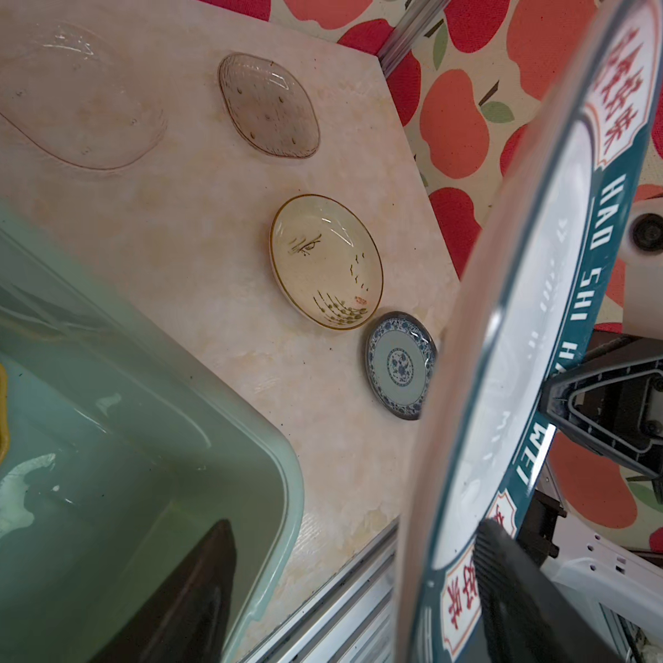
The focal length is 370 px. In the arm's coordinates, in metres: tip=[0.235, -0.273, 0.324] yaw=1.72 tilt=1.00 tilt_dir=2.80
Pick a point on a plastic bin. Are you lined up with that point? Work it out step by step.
Plastic bin: at (145, 454)
Spot straight below the gripper: (353, 539)
Gap right in the picture ≈ -0.006 m
Gap up in the picture ≈ 0.035 m
Picture right, in the arm's axes = (cos(yaw), sin(yaw)) = (cos(1.72), sin(1.72)) = (-0.149, 0.989)
Picture up, in the arm's axes = (-sin(yaw), cos(yaw)) = (-0.989, -0.149)
Move = gap right × picture right + gap up × picture up = -0.006 × (-0.149, 0.989) + 0.035 × (-0.989, -0.149) = (-0.034, -0.011) m
Goal = tip + move = (0.235, -0.273) + (-0.034, -0.011) = (0.201, -0.284) m
Length of the move = √((-0.034)² + (-0.011)²) = 0.036 m
Lined up (within 0.02 m)? 0.036 ≥ 0.02, so no
